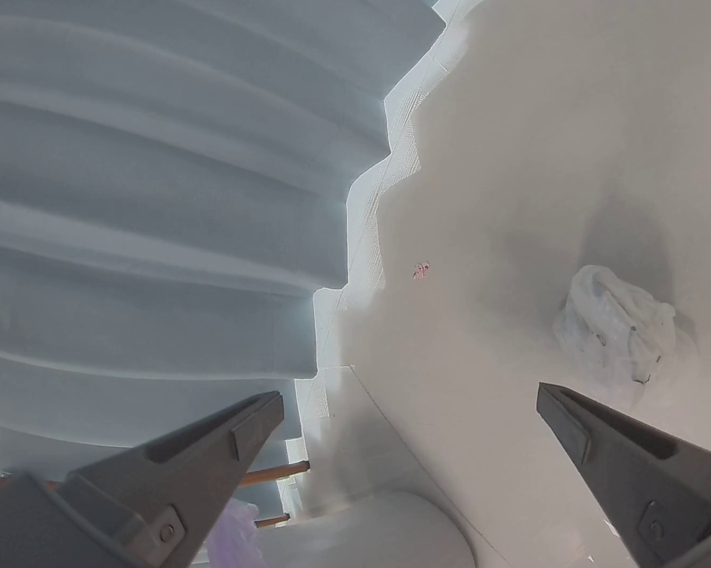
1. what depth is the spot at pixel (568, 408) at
I'd say 6.7 cm.
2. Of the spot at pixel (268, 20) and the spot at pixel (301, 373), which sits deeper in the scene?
That would be the spot at pixel (301, 373).
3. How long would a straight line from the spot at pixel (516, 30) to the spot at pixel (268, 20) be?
Best guess: 33.9 cm.
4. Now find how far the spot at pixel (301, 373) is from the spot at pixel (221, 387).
Close to 18.2 cm.
